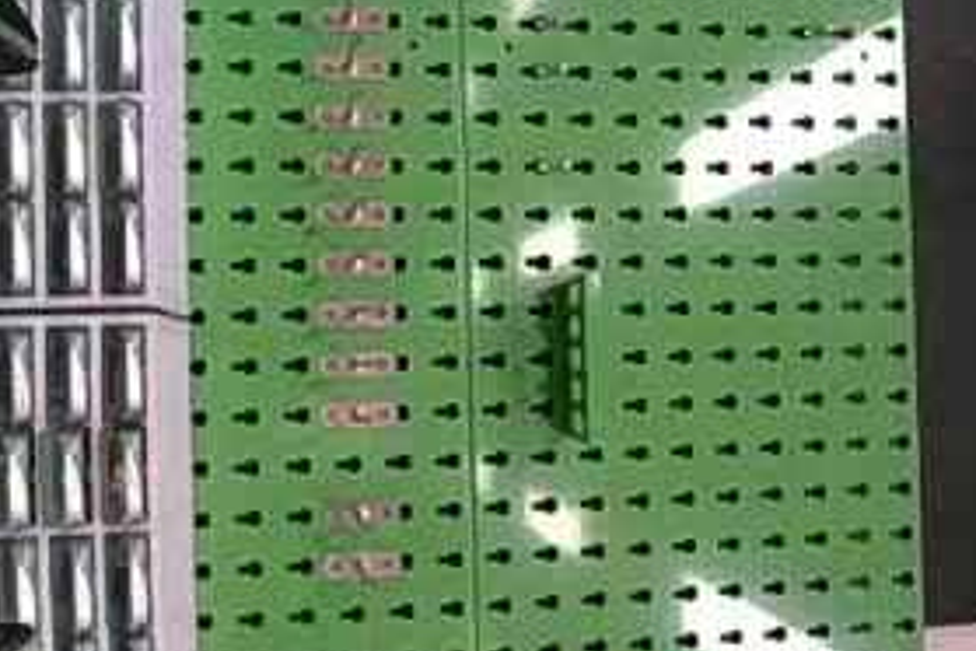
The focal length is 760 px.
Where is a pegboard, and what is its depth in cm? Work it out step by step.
Location: (631, 78)
Edge pixels: (198, 351), (911, 333)
Size in the image = sqrt((911 - 198)^2 + (351 - 333)^2) = 713 px
True size ≈ 75.9 cm
Distance from the camera = focal length * true size / size in the image = 760 * 75.9 / 713 = 80.9 cm
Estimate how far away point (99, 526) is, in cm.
57.9
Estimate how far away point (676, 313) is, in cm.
79.7
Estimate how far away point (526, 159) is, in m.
0.779
